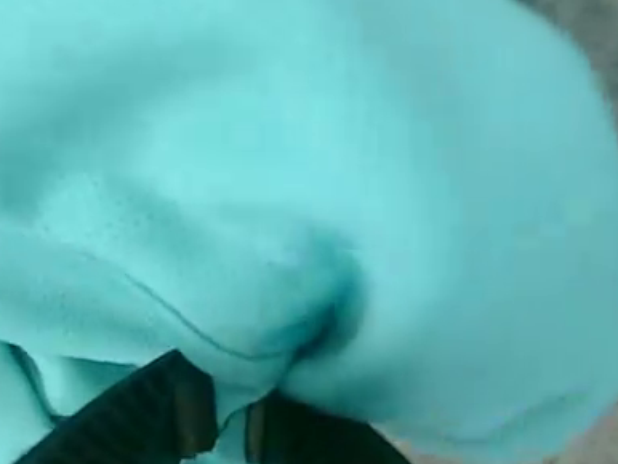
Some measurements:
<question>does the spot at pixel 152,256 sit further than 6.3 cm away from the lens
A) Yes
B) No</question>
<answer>A</answer>
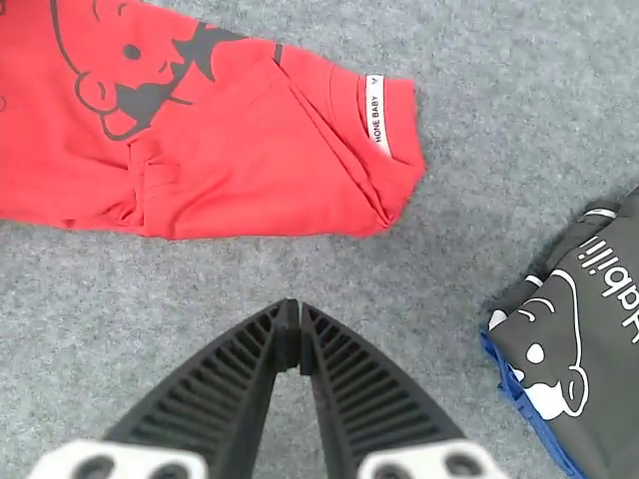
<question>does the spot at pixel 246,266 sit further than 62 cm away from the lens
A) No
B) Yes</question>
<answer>A</answer>
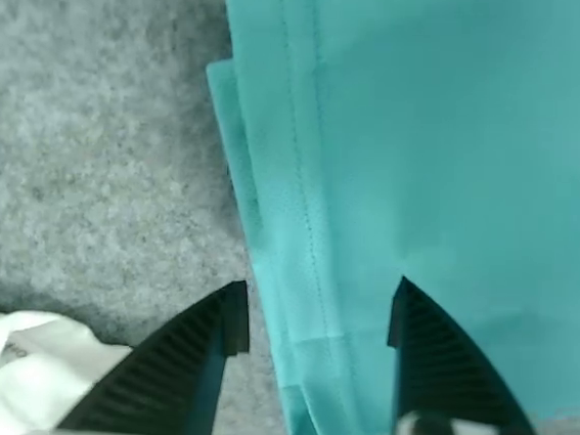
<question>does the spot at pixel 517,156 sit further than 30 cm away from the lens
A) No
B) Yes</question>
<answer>A</answer>
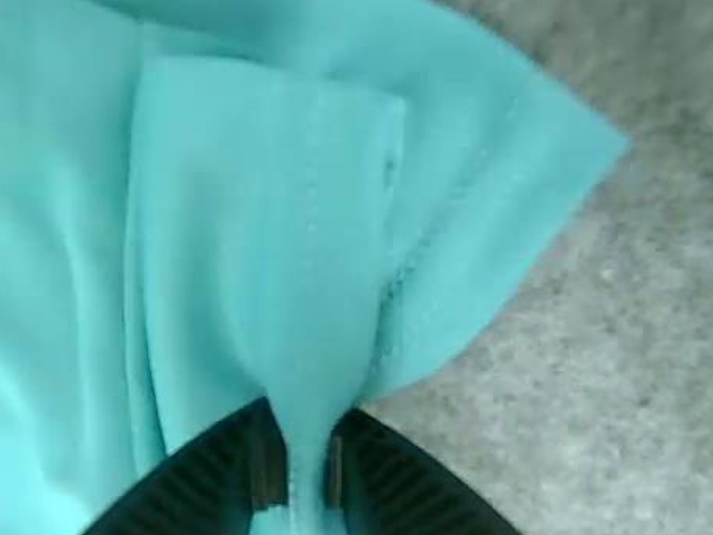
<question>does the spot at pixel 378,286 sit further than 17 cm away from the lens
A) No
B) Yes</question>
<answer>A</answer>
